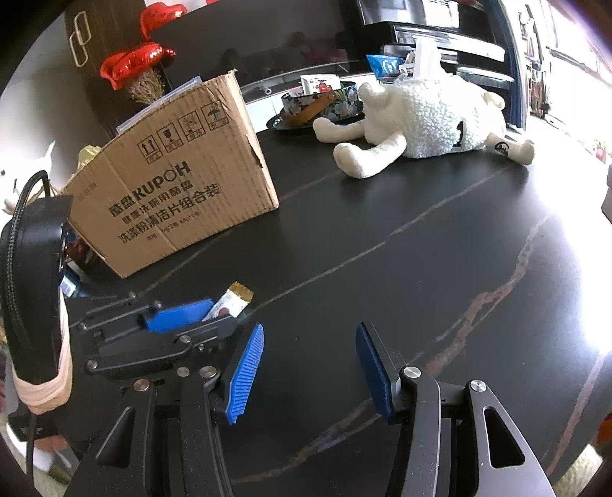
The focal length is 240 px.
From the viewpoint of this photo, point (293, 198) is 0.26 m away.
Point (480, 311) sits 0.13 m from the camera.
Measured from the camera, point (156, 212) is 0.20 m away.
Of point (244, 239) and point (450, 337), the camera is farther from point (244, 239).
